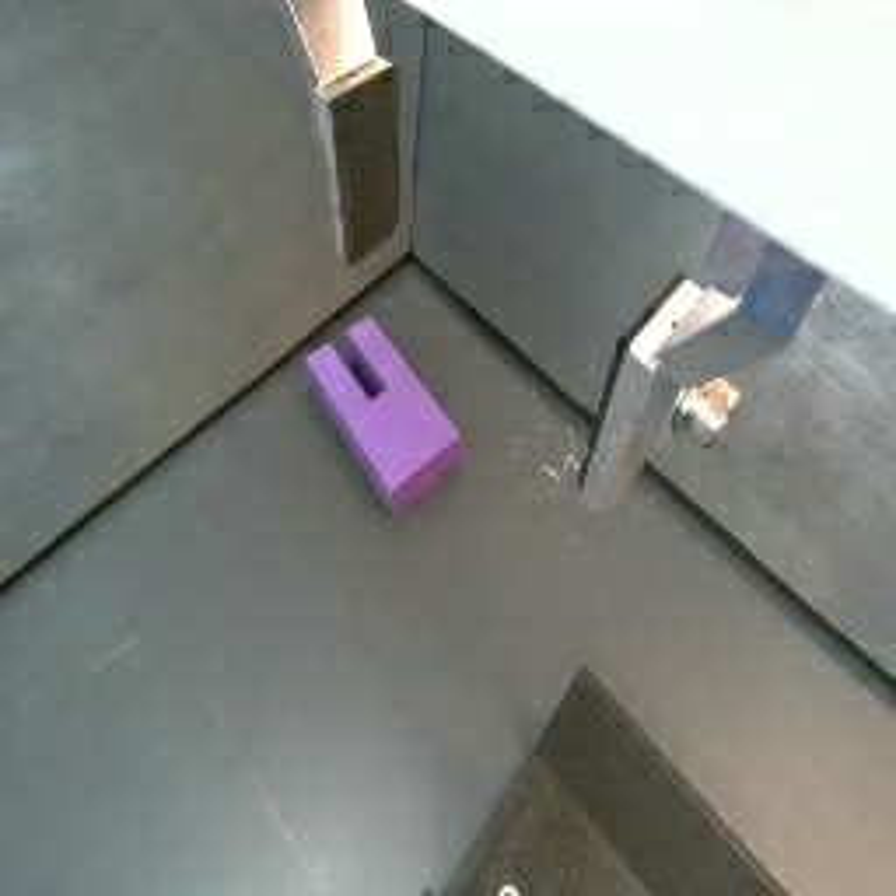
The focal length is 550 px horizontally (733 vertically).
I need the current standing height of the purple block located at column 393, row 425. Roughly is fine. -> about 20 mm
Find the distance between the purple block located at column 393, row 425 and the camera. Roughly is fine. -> about 336 mm
